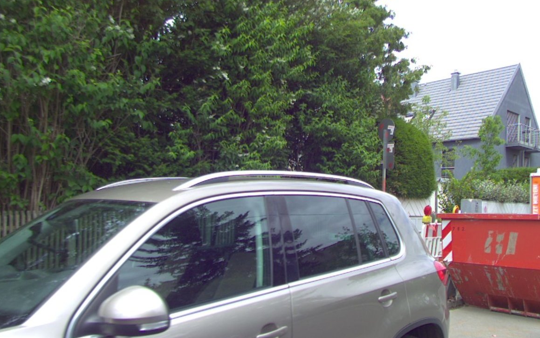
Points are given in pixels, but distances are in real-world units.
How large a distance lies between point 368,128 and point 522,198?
738 centimetres

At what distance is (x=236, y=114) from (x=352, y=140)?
2254mm

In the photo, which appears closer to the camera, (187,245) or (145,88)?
(187,245)

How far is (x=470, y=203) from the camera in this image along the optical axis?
11664 millimetres

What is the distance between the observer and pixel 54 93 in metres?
5.05

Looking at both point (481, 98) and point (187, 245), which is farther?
point (481, 98)

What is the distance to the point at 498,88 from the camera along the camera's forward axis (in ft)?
105

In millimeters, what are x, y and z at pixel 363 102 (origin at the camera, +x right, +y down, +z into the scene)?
(1721, -1185, 8731)

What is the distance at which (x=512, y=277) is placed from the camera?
248 inches

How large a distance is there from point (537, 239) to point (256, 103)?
162 inches

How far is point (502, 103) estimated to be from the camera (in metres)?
31.0

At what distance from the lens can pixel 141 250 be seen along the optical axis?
3251mm

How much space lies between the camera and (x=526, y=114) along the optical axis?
110ft

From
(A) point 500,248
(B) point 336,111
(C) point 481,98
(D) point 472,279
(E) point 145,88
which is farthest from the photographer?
(C) point 481,98

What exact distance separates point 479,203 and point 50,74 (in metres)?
10.4

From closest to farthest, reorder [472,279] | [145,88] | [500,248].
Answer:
[145,88]
[500,248]
[472,279]

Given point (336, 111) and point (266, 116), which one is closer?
point (266, 116)

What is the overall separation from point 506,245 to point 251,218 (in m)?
5.06

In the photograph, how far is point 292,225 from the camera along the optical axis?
2.43 m

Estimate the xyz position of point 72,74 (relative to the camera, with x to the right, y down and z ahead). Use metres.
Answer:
(-2.09, -0.96, 4.93)

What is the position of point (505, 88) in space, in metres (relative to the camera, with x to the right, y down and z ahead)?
(15.72, -5.15, 31.76)

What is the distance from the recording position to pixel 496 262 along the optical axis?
20.6ft

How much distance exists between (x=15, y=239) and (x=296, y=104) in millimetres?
5891
